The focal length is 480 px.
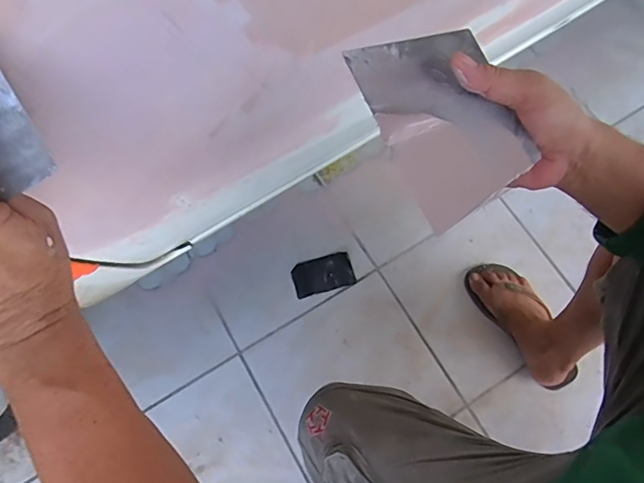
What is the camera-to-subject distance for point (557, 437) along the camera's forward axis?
0.79 metres

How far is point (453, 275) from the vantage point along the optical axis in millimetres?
903

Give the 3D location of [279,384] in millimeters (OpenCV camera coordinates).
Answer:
(-72, 256, 868)

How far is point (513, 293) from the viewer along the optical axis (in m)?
0.83

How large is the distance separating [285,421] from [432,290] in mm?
357

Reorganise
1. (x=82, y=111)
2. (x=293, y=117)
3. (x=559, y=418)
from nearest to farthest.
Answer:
(x=82, y=111) < (x=293, y=117) < (x=559, y=418)

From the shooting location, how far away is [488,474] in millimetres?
522

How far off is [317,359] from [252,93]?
0.54 m

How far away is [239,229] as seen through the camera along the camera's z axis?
97.2cm

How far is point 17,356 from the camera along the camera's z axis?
1.044 ft

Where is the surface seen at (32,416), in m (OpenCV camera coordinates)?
(-0.174, 0.107, 0.314)

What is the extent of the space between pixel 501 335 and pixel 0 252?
30.52 inches

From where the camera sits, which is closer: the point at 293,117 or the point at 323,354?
the point at 293,117

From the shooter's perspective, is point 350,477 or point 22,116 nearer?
point 22,116

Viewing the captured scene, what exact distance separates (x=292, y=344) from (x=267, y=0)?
629 millimetres

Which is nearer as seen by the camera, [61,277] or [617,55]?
[61,277]

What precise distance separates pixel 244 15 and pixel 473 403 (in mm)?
725

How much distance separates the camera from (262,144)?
0.55 meters

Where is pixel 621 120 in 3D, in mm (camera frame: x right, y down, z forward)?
(640, -260, 948)

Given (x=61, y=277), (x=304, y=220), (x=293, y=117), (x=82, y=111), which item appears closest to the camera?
(x=61, y=277)

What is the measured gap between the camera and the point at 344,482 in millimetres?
577

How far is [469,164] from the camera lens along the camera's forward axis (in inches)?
12.92

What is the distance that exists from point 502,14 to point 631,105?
23.91 inches
